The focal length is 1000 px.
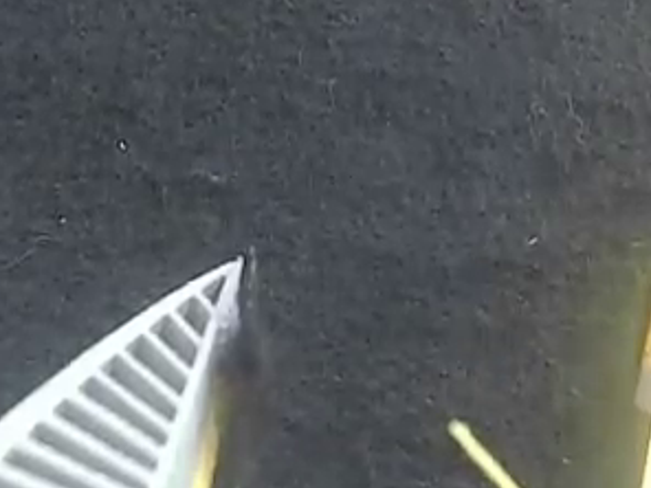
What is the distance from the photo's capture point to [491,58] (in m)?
0.220

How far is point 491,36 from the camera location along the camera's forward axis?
223 mm

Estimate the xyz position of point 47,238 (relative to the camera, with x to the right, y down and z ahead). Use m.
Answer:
(-0.050, -0.001, 0.184)

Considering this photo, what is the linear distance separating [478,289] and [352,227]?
0.092 feet

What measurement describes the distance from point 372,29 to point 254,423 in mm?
89

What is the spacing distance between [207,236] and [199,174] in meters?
0.013

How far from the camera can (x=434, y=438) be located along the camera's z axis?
0.615ft

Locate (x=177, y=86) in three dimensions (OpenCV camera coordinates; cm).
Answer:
(-3.0, -3.2, 20.0)

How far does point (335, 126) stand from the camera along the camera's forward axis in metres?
0.205

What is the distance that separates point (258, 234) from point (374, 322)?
2.8cm

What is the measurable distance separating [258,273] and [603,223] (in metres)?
0.076

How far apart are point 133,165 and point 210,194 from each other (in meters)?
0.016

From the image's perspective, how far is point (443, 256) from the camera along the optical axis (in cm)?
20.1

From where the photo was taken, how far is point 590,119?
8.71 inches

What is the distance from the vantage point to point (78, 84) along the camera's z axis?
19.5 cm

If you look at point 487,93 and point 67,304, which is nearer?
point 67,304

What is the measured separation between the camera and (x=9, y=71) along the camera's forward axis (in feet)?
0.633

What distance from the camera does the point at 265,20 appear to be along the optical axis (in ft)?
0.690

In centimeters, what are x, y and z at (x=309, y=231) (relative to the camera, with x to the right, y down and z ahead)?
(-0.3, -0.2, 19.6)
